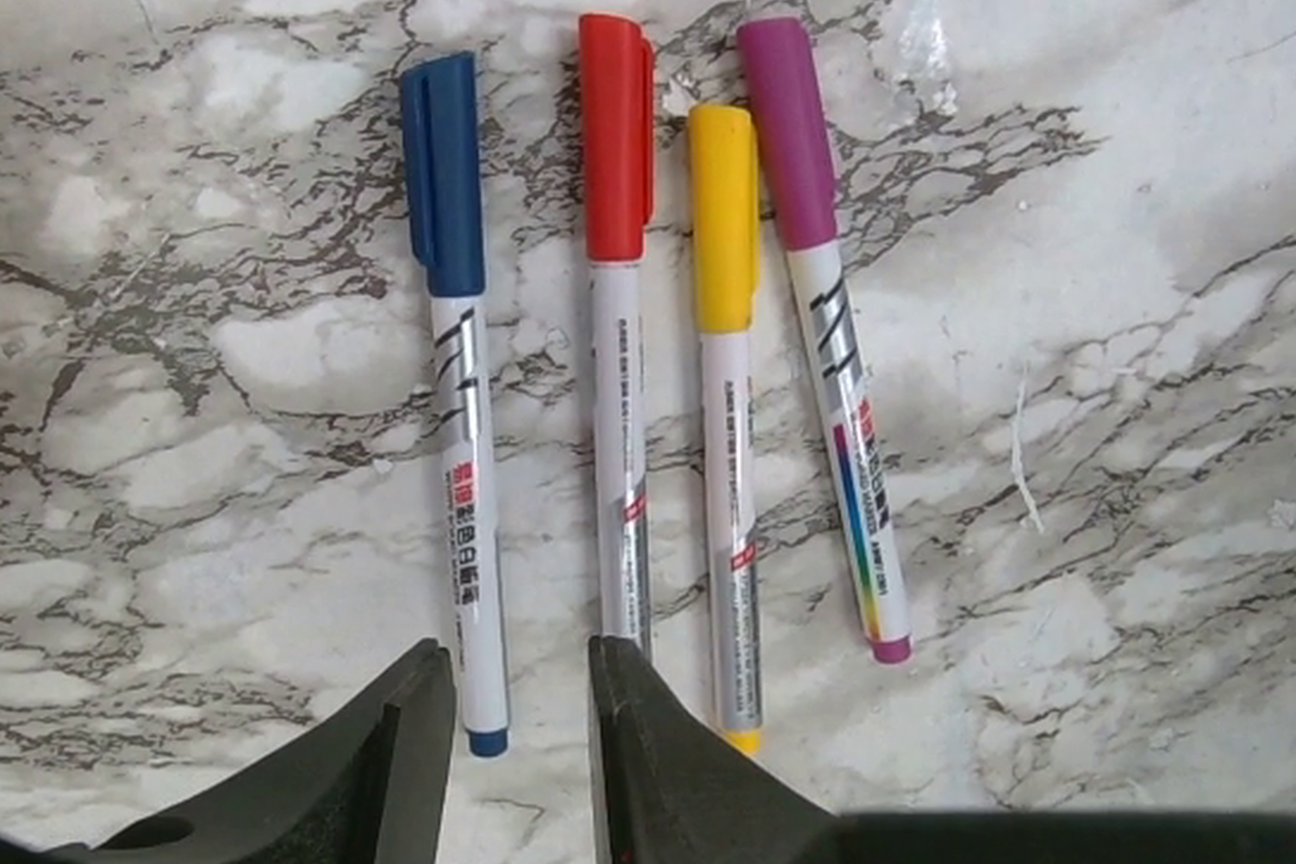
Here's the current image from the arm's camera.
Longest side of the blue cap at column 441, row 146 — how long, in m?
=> ~0.039 meters
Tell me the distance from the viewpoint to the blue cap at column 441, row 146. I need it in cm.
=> ~16.2 centimeters
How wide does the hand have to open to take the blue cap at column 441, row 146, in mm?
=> ~13 millimeters
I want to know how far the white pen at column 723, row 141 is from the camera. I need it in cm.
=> ~17.1 centimeters
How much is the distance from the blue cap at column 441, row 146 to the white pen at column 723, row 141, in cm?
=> ~5.2 centimeters
